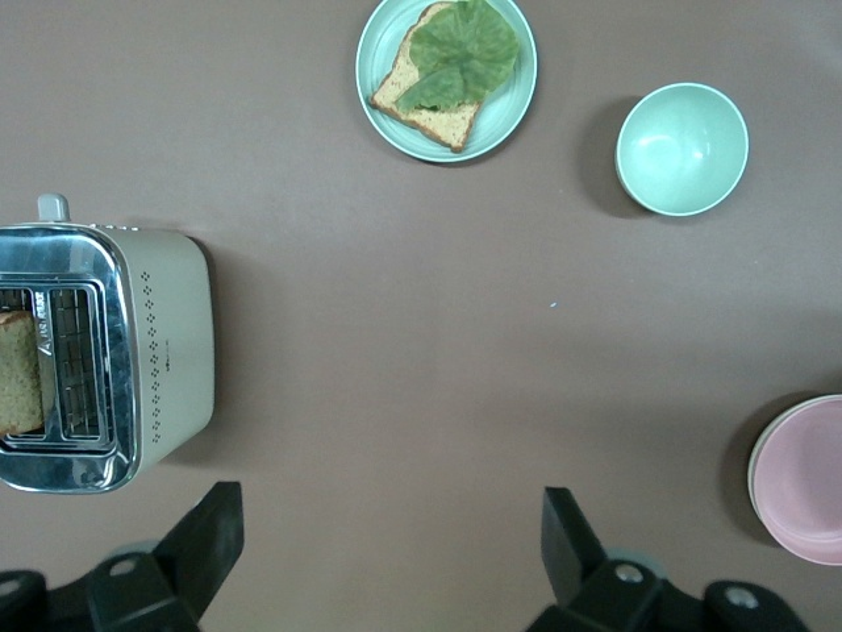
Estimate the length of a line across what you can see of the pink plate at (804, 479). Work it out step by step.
Physical span ≈ 17.7 cm
Edge pixels: (794, 406), (794, 554)
Apparent span = 554 − 406 = 148 px
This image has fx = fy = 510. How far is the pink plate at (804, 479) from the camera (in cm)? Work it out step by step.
Depth = focal length × physical span / apparent span = 510 × 17.7 / 148 = 61.0 cm
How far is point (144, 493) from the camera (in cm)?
65.4
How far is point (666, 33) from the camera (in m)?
0.564
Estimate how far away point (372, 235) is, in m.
0.604
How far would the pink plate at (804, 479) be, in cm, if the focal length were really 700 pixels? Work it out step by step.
Depth = focal length × physical span / apparent span = 700 × 17.7 / 148 = 83.7 cm
